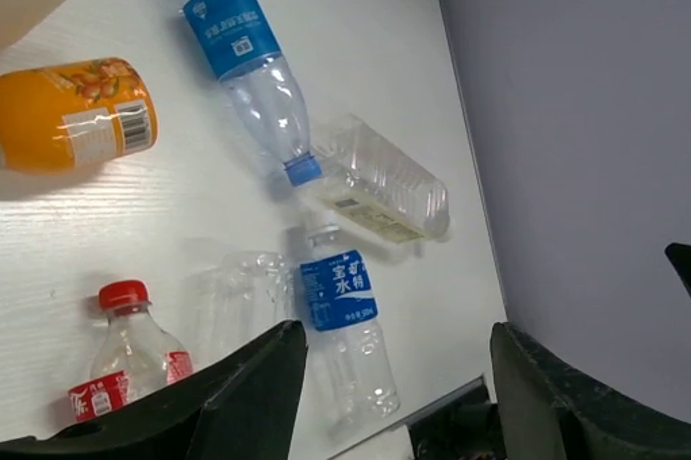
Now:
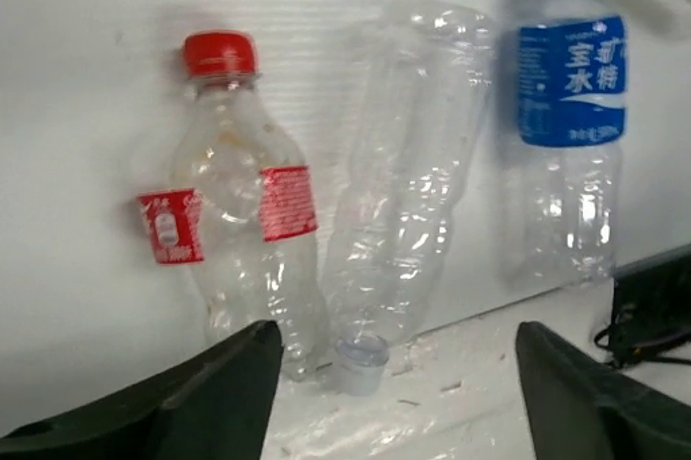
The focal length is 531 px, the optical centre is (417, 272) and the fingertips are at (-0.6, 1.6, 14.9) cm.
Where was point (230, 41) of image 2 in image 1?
[132, 284]
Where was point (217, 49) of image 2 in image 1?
[124, 290]
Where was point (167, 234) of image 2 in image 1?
[101, 406]
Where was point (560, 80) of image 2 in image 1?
[332, 288]
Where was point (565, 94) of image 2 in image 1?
[337, 294]
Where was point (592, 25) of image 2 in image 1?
[342, 256]
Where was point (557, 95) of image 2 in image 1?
[332, 296]
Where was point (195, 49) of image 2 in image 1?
[108, 293]
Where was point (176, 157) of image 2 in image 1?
[95, 361]
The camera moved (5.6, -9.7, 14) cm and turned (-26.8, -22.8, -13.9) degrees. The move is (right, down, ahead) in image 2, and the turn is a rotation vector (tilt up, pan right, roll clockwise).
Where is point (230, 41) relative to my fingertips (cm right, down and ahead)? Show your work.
In image 1: (132, 284)
Lens distortion: small
Without the rotation = (132, 284) rotated by (26.8, 22.8, 13.9) degrees = (385, -14)
Disparity in x = 385 - 230 = 155 px
Pixels from centre = 385 - 417 = -32 px
Depth = (focal length * move right - pixels from centre * move ahead) / disparity = (531 * 5.6 - (-32) * 14) / 155 = (2973.6 - (-448)) / 155 = 3421.6 / 155 = 22.1 cm
Right of the camera = (x - centre x) * depth / focal length = (230 - 417) * 22.1 / 531 = -7.8 cm
Down from the camera = (y - centre y) * depth / focal length = (41 - 272) * 22.1 / 531 = -9.6 cm
Offset = (right, down, depth) - fingertips = (-7.8, -9.6, 22.1) - (-0.6, 1.6, 14.9) = (-7.2, -11.2, 7.2) cm
Would closing now pinch that exact spot? no
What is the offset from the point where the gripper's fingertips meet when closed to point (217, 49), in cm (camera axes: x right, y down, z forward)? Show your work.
In image 1: (124, 290)
Lens distortion: small
Without the rotation = (124, 290) rotated by (26.8, 22.8, 13.9) degrees = (378, -8)
Disparity in x = 378 - 217 = 161 px
Pixels from centre = 378 - 417 = -39 px
Depth = (focal length * move right - pixels from centre * move ahead) / disparity = (531 * 5.6 - (-39) * 14) / 161 = (2973.6 - (-546)) / 161 = 3519.6 / 161 = 21.9 cm
Right of the camera: about -8.4 cm
Down from the camera: about -9.3 cm
Offset = (right, down, depth) - fingertips = (-8.4, -9.3, 21.9) - (-0.6, 1.6, 14.9) = (-7.8, -10.9, 7.0) cm
Would closing now pinch that exact spot? no
